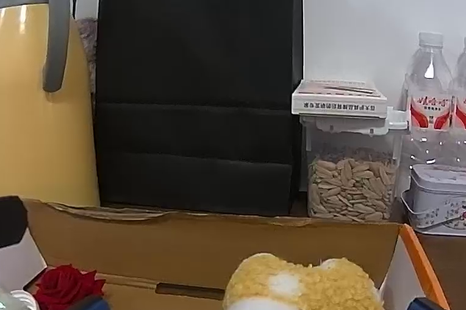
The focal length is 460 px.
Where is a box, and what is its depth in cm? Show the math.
Position in the image: (351, 153)
Edge pixels: (308, 169), (397, 164)
Apparent size = sqrt((397 - 308)^2 + (169 - 164)^2) = 89 px
Real size ≈ 9.9 cm
Depth = focal length * real size / apparent size = 460 * 9.9 / 89 = 51.2 cm
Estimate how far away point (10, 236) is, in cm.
15.1
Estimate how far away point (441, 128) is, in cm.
52.7
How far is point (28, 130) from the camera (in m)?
0.412
